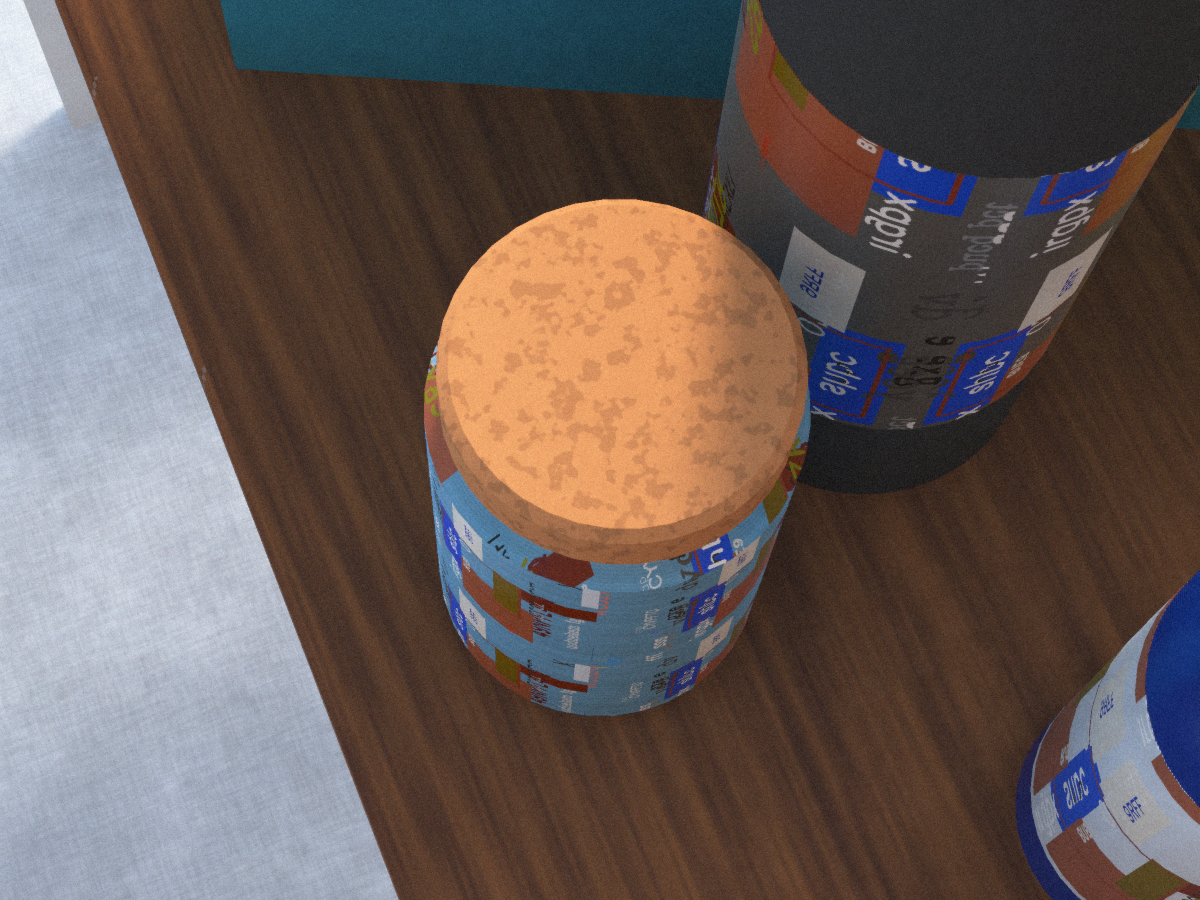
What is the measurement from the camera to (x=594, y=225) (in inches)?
14.88

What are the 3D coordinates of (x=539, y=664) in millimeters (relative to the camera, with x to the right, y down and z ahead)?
(-12, 41, 432)

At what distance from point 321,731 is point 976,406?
3.244 ft

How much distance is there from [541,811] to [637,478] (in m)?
0.121

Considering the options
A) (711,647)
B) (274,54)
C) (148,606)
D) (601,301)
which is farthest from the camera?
(148,606)

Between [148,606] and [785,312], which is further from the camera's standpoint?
[148,606]

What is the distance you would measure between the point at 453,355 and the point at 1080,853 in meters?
0.158

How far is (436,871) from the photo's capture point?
1.493 ft

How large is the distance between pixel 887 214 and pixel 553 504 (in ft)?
0.235

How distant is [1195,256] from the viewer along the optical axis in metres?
0.509

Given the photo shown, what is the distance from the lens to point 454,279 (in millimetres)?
500

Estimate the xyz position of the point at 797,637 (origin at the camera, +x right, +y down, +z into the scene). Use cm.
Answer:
(4.2, 4.0, 47.5)

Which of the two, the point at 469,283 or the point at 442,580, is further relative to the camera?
the point at 442,580

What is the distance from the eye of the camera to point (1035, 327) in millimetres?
416

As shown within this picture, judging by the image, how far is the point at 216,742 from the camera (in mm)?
1382

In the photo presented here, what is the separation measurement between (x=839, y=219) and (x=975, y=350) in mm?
53

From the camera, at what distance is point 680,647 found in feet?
1.383

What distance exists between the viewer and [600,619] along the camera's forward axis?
39.3 cm

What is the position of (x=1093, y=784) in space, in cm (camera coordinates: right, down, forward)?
(8.9, 6.0, 40.3)

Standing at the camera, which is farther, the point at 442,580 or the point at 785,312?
the point at 442,580

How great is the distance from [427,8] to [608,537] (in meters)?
0.172

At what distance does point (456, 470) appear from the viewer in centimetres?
38.0

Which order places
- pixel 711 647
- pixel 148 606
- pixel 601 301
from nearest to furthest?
pixel 601 301 < pixel 711 647 < pixel 148 606
